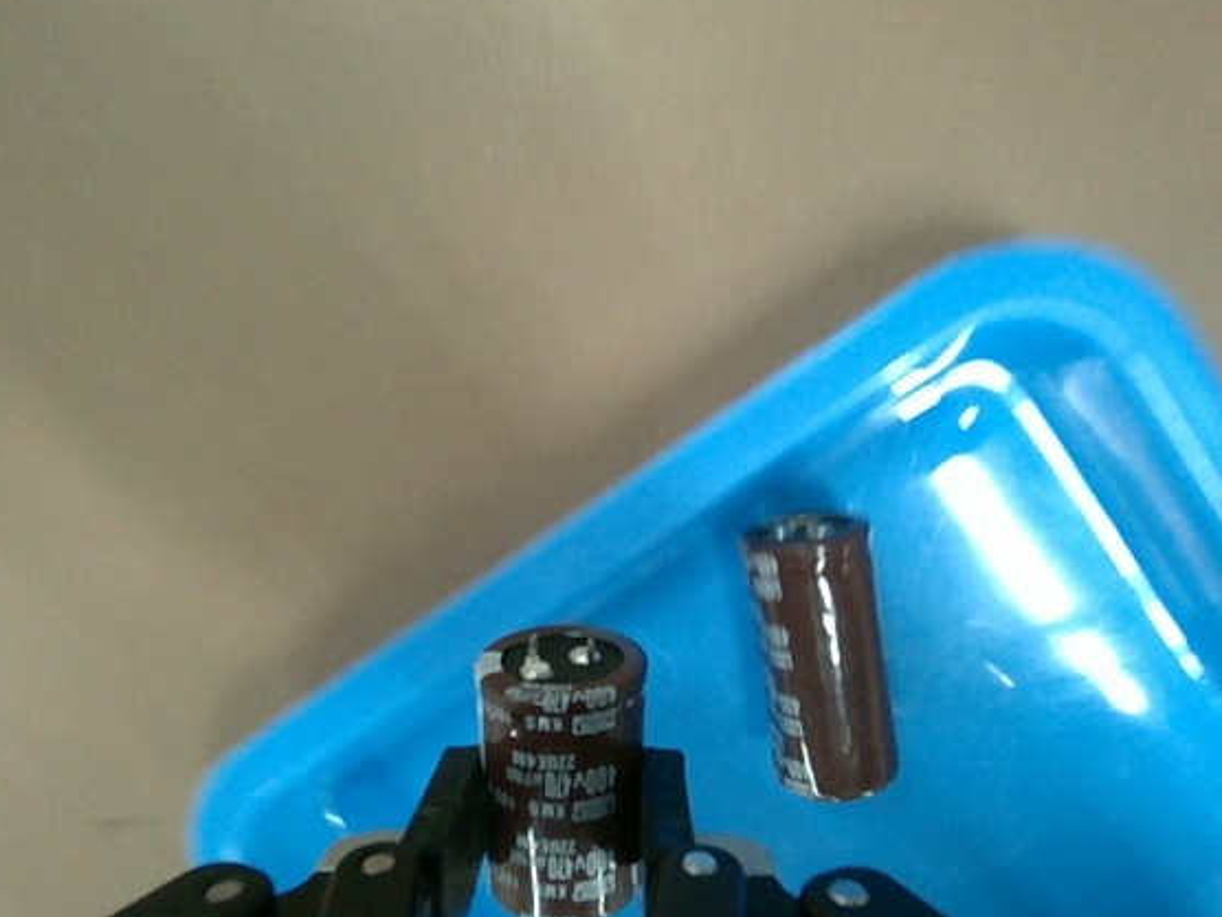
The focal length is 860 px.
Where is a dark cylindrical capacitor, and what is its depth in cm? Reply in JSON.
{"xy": [559, 685], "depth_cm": 14.1}
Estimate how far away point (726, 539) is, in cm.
20.9
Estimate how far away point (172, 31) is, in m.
0.202
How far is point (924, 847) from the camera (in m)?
0.221
